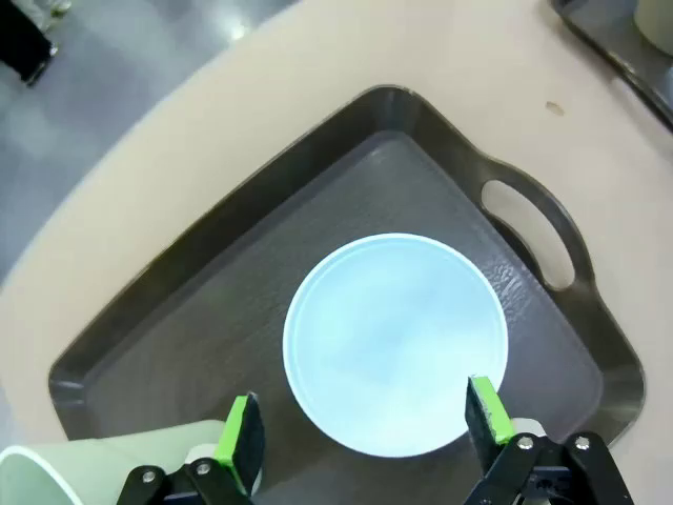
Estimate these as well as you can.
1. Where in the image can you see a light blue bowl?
394,341
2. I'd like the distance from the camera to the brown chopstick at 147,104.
No brown chopstick in view, so I can't say.
